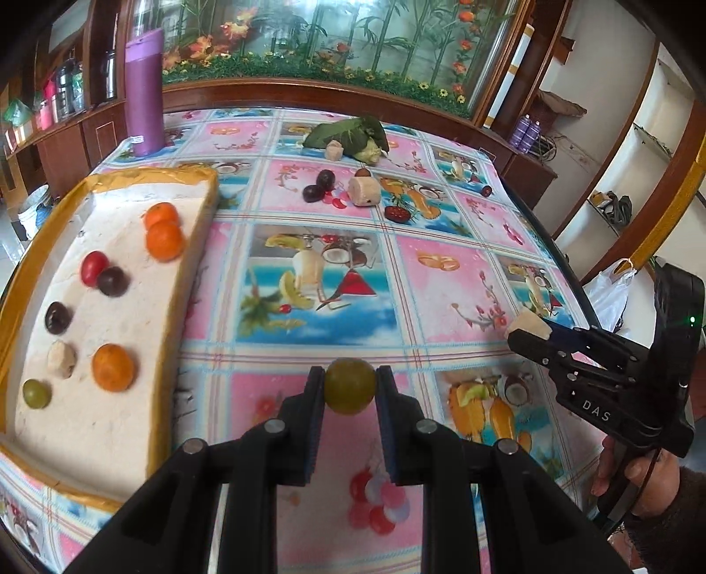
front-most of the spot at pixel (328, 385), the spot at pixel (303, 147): The spot at pixel (328, 385)
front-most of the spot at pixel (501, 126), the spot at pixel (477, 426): The spot at pixel (477, 426)
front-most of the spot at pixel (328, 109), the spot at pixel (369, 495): The spot at pixel (369, 495)
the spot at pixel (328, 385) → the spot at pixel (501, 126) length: 173.8 centimetres
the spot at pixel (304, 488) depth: 13.0 centimetres
